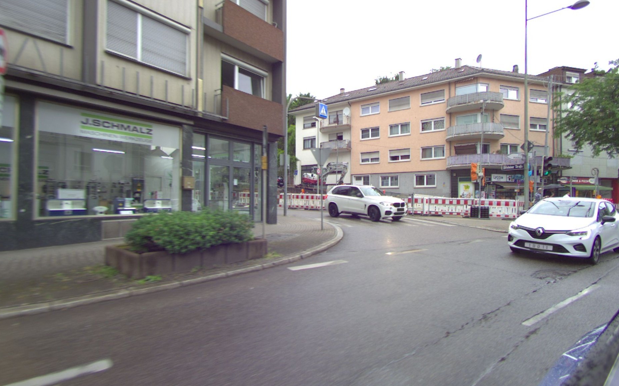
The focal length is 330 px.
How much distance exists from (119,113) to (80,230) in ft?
10.2

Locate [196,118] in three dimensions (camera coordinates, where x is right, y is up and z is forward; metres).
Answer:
(-3.61, 2.29, 10.54)

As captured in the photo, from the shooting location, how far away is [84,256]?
667 cm

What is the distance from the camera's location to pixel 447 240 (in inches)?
401

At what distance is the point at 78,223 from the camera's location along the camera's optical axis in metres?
8.11

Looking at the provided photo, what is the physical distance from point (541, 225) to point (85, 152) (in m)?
14.5

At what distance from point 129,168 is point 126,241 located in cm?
1132

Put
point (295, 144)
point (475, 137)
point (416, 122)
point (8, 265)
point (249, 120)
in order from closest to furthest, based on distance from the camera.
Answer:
point (8, 265) < point (249, 120) < point (475, 137) < point (416, 122) < point (295, 144)

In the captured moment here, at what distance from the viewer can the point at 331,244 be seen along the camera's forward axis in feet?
29.0

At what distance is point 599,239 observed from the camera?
284 inches

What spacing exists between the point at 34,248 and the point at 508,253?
36.1ft

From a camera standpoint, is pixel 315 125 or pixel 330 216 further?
pixel 315 125

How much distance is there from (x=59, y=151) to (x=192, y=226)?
11.5 meters

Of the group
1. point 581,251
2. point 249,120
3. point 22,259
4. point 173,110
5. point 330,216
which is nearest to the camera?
point 22,259

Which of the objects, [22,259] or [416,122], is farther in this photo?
[416,122]

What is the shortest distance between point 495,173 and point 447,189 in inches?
175

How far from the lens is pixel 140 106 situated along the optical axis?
30.0 ft

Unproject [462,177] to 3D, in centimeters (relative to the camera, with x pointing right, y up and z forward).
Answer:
(1486, 146, 3228)

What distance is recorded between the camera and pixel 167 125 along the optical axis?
33.0 feet

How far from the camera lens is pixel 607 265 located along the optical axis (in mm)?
7052

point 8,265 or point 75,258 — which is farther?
point 75,258

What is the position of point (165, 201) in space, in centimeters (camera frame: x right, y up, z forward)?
(-458, -26, 1048)

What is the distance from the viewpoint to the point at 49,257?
21.7ft
